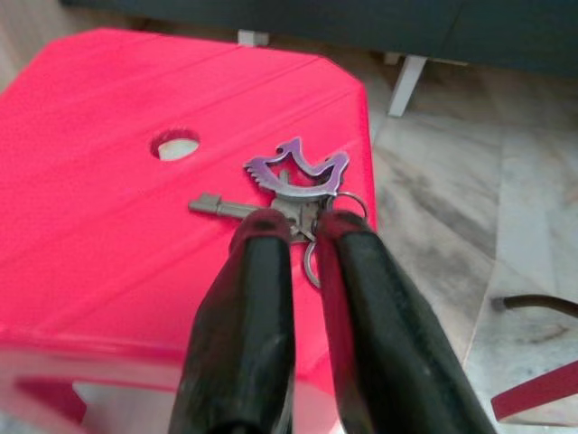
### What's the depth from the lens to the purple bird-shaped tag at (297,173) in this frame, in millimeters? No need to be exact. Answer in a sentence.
The camera is 228 mm from the purple bird-shaped tag at (297,173).

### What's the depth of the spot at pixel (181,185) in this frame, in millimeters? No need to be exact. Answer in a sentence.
The camera is 214 mm from the spot at pixel (181,185).

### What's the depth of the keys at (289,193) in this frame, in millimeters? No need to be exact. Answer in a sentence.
The camera is 202 mm from the keys at (289,193).

